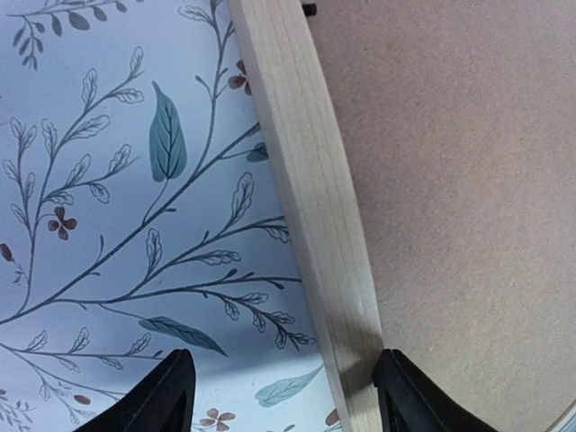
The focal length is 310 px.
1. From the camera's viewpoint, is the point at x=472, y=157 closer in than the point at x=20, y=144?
No.
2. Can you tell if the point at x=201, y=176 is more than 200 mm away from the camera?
No.
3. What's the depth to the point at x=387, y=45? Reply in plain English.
I'd say 109 mm.
